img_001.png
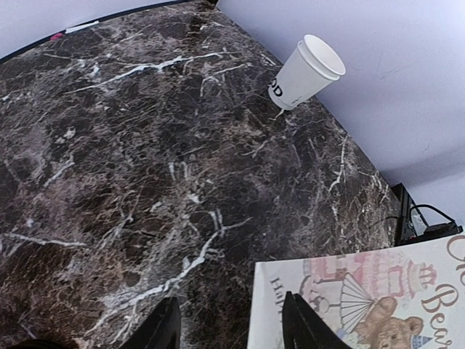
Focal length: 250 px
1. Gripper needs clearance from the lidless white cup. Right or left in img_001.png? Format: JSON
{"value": "left"}
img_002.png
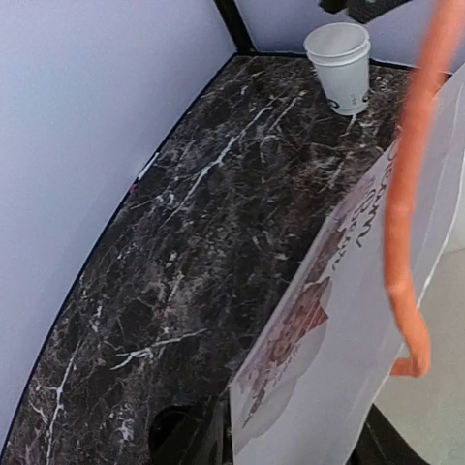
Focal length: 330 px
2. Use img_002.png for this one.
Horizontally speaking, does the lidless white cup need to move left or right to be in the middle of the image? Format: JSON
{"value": "left"}
